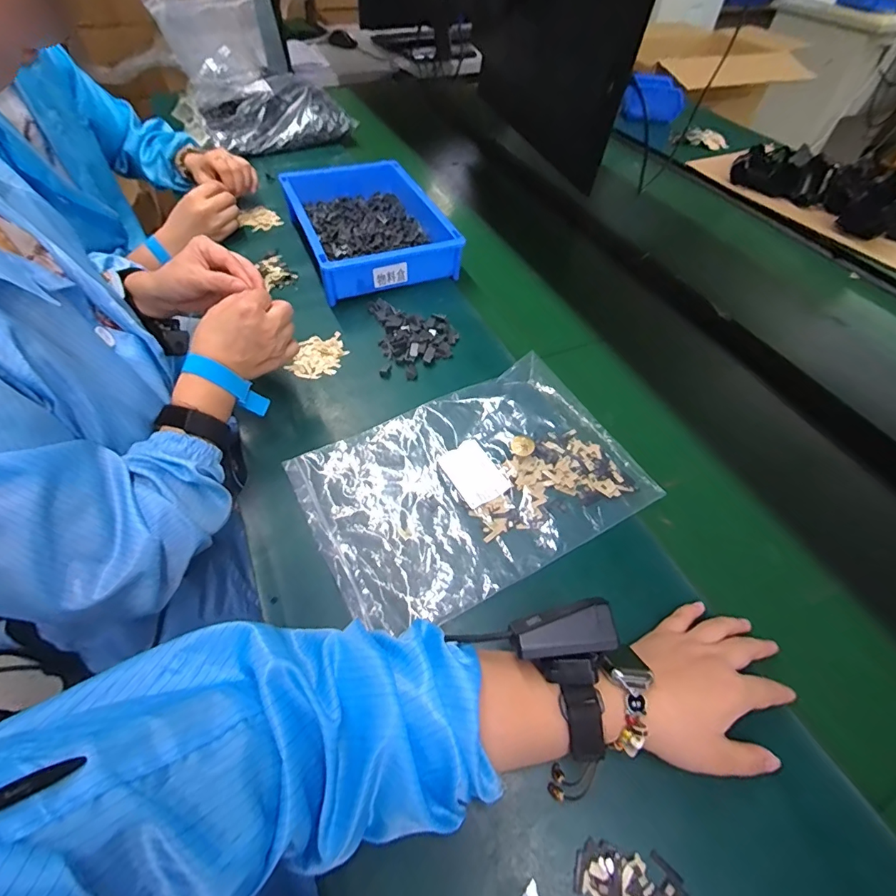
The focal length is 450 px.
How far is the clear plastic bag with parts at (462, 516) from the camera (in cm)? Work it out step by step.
Edge pixels: (332, 576), (623, 447)
Physical size ≈ 32.7 cm
Size in pixels = √((623 − 332)² + (576 − 447)²) = 318 px
Depth = focal length × physical size ÷ size in pixels = 450 × 32.7 ÷ 318 = 46.3 cm
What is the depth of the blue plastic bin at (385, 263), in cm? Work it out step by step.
Edge pixels: (309, 254), (452, 223)
Physical size ≈ 23.9 cm
Size in pixels = √((452 − 309)² + (254 − 223)²) = 146 px
Depth = focal length × physical size ÷ size in pixels = 450 × 23.9 ÷ 146 = 73.7 cm
